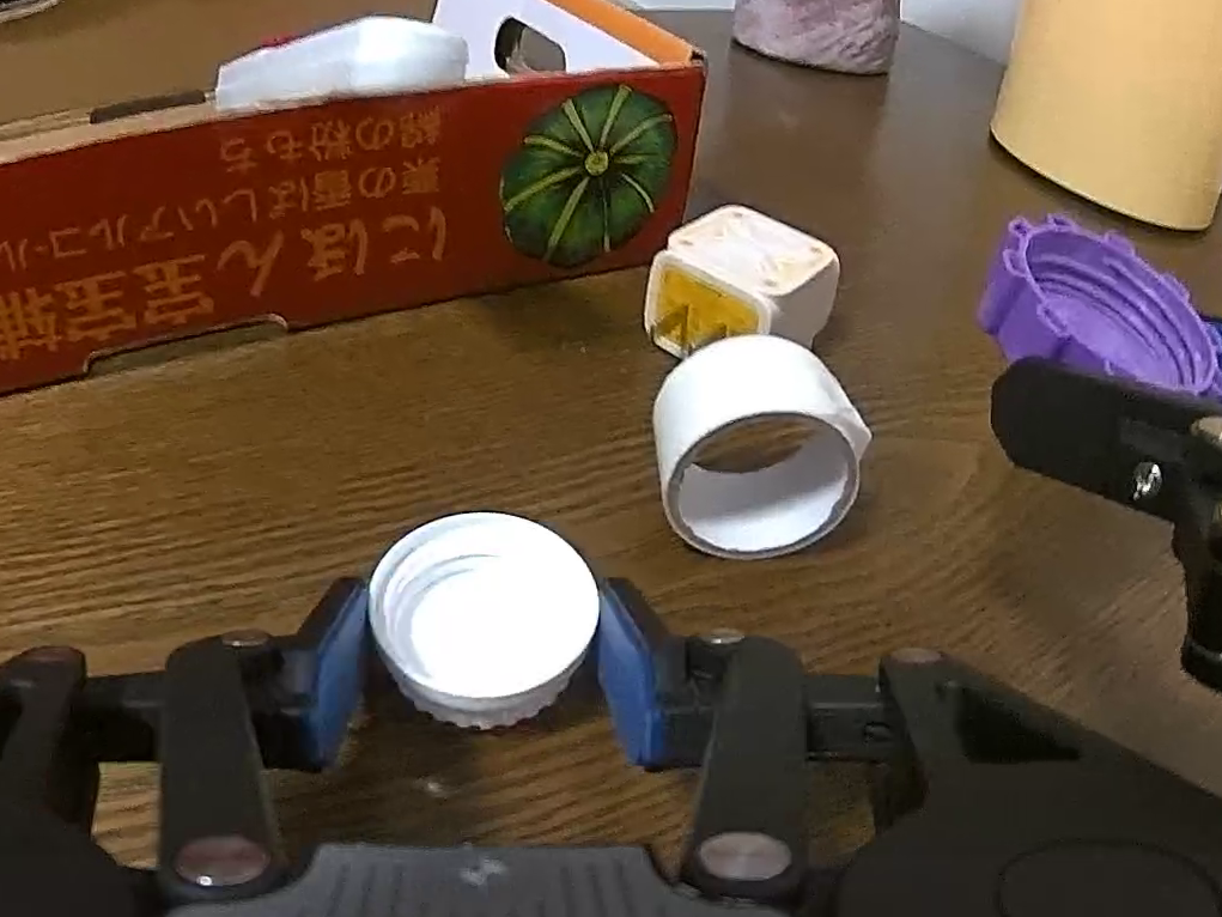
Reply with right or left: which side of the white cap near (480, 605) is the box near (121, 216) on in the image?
left
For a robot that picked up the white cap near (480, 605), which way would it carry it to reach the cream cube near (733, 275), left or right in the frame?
right
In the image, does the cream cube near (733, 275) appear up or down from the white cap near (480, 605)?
up
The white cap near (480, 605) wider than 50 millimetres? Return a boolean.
false
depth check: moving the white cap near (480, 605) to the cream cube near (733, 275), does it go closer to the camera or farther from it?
farther
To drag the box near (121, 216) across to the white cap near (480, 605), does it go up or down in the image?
down
